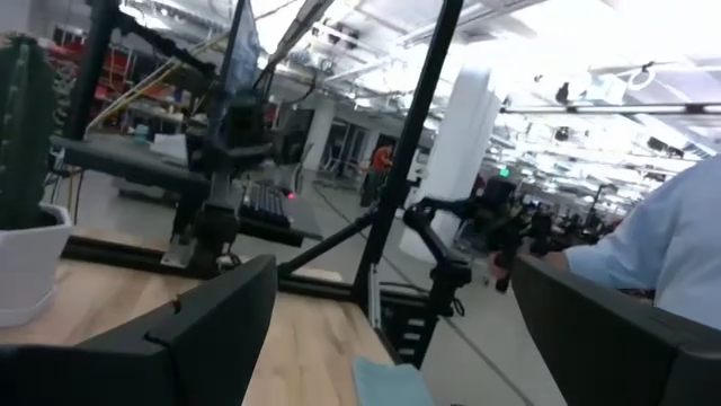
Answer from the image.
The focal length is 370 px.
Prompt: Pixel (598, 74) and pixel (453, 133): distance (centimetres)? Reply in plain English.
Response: The distance separating pixel (598, 74) and pixel (453, 133) is roughly 221 cm.

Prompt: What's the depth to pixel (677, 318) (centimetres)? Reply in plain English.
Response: Pixel (677, 318) has a depth from the camera of 7 cm.

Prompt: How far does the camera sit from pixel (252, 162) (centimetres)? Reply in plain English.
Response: Pixel (252, 162) has a depth from the camera of 62 cm.

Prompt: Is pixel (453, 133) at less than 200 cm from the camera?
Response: No

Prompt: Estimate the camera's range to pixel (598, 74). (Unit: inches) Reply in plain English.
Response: In camera coordinates, pixel (598, 74) has a depth of 186 in.

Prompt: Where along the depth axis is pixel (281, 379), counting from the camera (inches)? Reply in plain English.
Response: Pixel (281, 379) lies at roughly 22 in from the camera.

